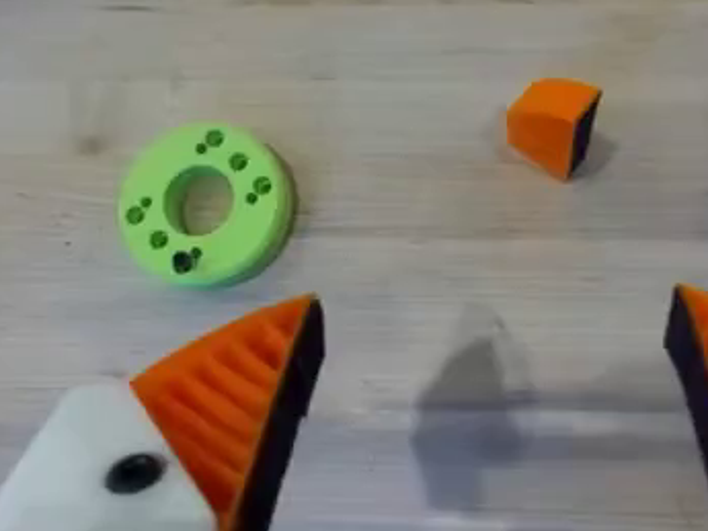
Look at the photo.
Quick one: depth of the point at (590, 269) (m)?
0.384 m.
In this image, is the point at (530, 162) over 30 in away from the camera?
No.
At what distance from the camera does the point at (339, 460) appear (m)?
0.395 m.
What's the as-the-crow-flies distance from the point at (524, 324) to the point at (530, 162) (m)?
0.089 m.
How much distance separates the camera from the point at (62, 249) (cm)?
44.6 cm.
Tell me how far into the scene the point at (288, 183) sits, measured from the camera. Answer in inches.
16.5 in.
